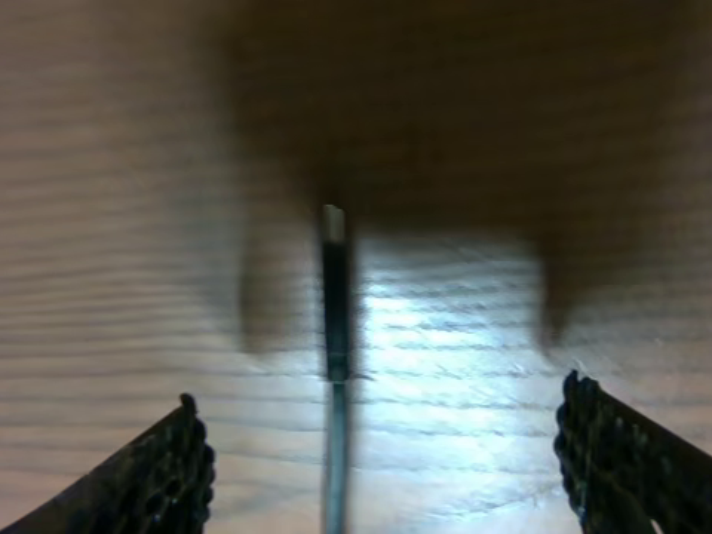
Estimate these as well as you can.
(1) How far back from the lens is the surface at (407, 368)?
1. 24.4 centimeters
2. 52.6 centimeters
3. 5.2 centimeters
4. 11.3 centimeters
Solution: 4
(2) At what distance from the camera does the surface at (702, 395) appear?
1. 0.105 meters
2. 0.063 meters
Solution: 1
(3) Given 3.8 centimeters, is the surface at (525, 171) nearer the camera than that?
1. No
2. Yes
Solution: 1
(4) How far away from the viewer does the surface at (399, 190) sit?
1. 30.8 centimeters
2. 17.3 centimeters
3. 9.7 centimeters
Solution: 3
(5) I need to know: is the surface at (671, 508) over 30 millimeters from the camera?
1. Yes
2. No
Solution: 1
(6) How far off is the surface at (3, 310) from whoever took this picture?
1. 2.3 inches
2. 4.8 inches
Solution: 2
